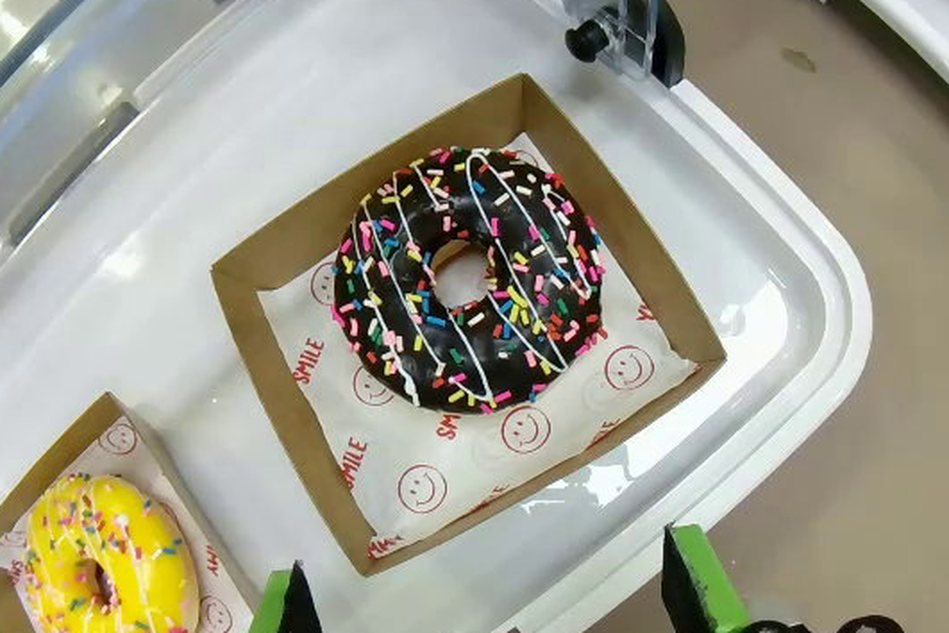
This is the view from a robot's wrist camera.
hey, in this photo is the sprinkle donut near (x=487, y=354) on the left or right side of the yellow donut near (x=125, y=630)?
right
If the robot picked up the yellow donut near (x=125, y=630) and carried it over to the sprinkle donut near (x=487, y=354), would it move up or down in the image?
up
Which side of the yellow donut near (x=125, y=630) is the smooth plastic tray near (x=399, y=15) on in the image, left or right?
right
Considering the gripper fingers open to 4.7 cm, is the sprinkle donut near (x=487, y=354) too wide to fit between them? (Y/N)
Y
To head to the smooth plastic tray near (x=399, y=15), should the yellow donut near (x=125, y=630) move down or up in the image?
up
